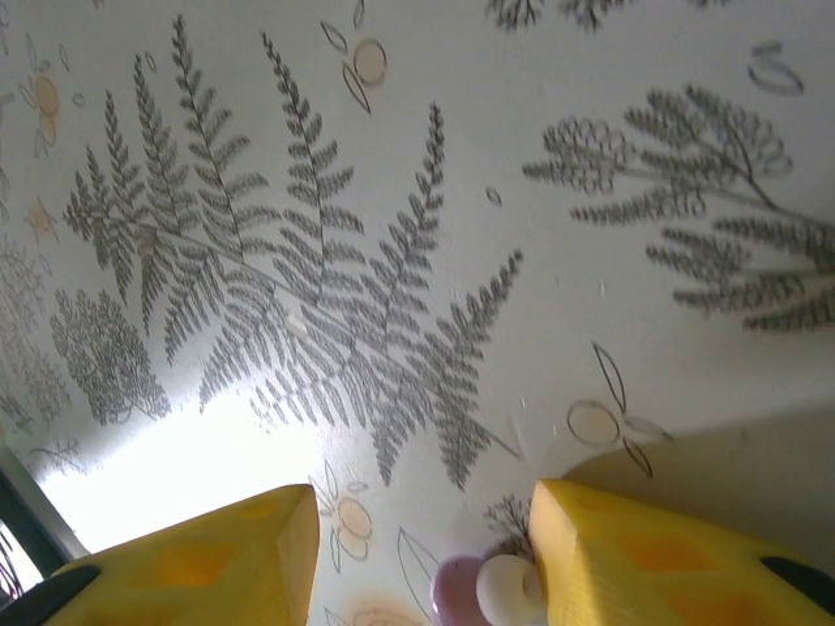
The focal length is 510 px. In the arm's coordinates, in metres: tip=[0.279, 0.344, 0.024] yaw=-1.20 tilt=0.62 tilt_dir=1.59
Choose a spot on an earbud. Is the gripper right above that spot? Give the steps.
Earbud: pixel (485, 591)
Where the gripper would land: (458, 478)
Error right in the image: about 0.011 m
Error up in the image: about -0.013 m
Image right, in the arm's axes = (cos(yaw), sin(yaw)) = (cos(-1.20), sin(-1.20)) = (0.362, -0.932)
Image up, in the arm's axes = (-sin(yaw), cos(yaw)) = (0.932, 0.362)
Move = error right * image right + error up * image up = 0.011 * (0.362, -0.932) + (-0.013) * (0.932, 0.362) = (-0.008, -0.015) m
Target = tip + move = (0.279, 0.344) + (-0.008, -0.015) = (0.271, 0.329) m
Length of the move = sqrt((-0.008)^2 + (-0.015)^2) = 0.017 m
Lined up (within 0.02 m)? 0.017 < 0.02, so yes
